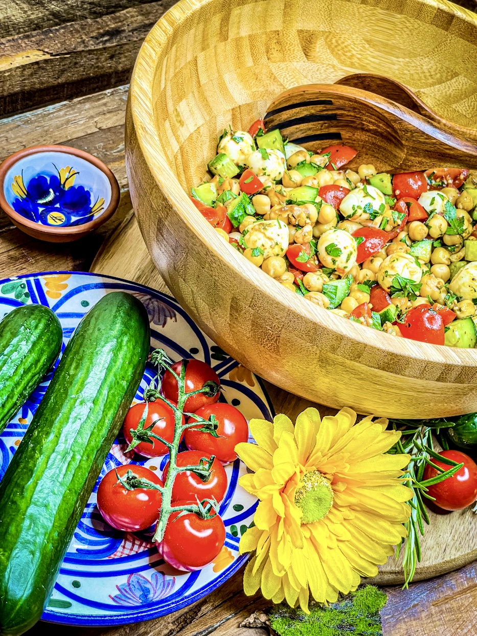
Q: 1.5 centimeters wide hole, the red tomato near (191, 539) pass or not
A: Nope
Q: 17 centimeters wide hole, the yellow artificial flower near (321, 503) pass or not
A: Yep
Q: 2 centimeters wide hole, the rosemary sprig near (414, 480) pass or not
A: Nope
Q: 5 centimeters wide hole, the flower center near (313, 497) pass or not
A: Yep
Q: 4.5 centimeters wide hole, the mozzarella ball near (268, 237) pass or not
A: Yep
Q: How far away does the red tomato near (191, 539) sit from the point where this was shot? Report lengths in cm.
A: 45.5 centimeters
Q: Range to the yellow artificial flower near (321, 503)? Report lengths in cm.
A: 48.4 centimeters
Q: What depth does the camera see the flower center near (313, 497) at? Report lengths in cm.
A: 48.4 centimeters
